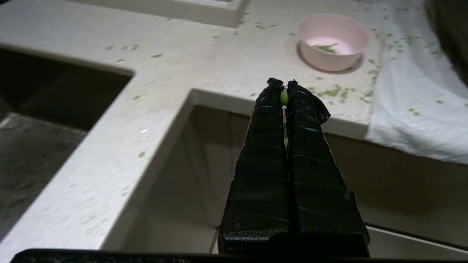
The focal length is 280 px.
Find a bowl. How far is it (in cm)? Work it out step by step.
Position in the image: (332, 34)
Endpoints: (299, 42), (367, 42)
Span in the image = 367 − 299 = 68 px
Physical span ≈ 12.0 cm
Distance from the camera = focal length × physical span / span in the image = 280 × 12.0 / 68 = 49.4 cm
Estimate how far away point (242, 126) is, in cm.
47.7
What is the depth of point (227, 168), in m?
0.629
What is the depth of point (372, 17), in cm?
57.6
